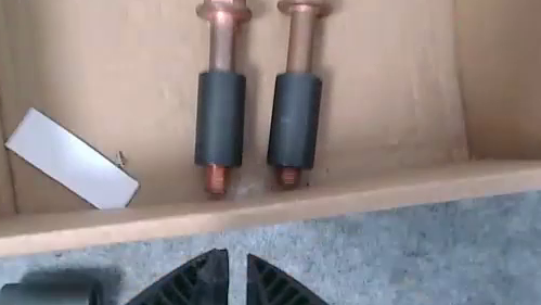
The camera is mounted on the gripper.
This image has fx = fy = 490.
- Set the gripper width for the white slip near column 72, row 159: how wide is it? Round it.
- 2 cm
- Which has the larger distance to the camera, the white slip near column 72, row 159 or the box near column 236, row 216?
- the white slip
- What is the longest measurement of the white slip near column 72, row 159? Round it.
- 5 cm
